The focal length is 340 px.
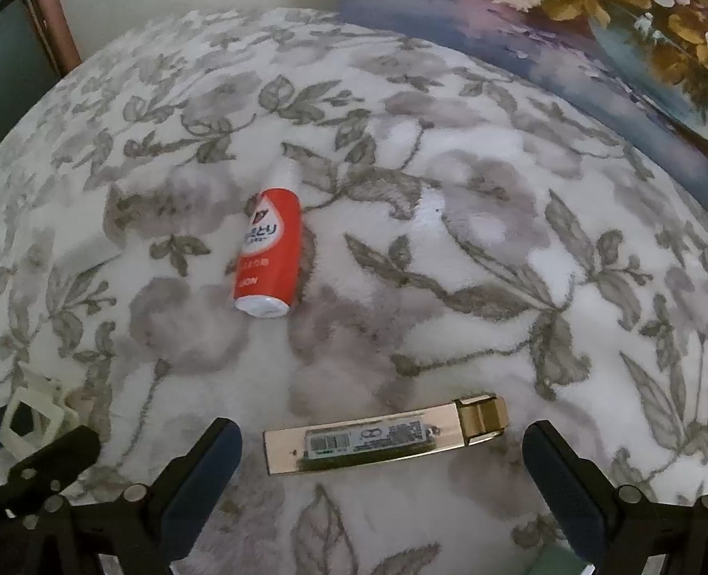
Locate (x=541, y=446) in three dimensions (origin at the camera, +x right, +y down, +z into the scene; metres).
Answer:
(0.056, 0.047, 0.082)

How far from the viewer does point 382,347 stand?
5.10 inches

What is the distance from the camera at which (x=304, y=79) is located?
217mm

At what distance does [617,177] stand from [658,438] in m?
0.17

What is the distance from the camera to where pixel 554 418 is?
11.3 centimetres

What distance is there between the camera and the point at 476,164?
0.562 ft

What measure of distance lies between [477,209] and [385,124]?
79mm

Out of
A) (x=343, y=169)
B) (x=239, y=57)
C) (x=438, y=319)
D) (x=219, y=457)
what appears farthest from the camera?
(x=239, y=57)

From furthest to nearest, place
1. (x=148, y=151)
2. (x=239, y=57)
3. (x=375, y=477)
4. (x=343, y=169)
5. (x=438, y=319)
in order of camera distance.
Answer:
(x=239, y=57) → (x=148, y=151) → (x=343, y=169) → (x=438, y=319) → (x=375, y=477)

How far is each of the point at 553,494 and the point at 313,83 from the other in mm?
267

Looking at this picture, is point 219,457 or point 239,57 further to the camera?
point 239,57

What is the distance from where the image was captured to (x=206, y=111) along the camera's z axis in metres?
0.21

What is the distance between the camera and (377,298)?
138mm

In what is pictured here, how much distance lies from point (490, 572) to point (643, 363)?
0.12 m

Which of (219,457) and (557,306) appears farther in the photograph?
(557,306)

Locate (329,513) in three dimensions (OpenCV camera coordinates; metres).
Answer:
(-0.011, 0.082, 0.104)

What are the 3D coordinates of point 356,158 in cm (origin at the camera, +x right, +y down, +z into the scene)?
(0.0, -7.0, 17.4)

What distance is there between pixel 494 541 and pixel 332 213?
0.16 meters

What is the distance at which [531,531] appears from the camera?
9.4 centimetres

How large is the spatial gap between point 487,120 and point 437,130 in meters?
0.04

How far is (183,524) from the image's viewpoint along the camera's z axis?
6.2cm

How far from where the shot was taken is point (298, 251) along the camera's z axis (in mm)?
136

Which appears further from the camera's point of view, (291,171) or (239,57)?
(239,57)
